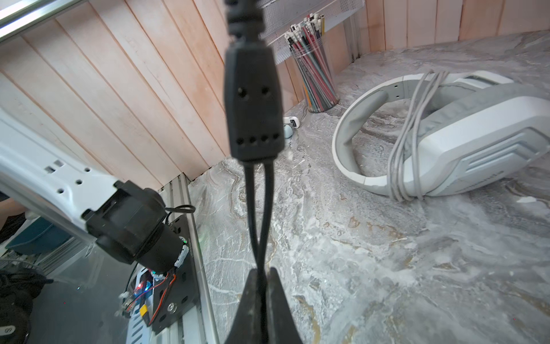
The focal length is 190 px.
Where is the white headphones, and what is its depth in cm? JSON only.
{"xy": [480, 119], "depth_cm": 15.4}
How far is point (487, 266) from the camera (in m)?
0.166
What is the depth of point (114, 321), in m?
0.307
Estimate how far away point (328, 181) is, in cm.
31.6
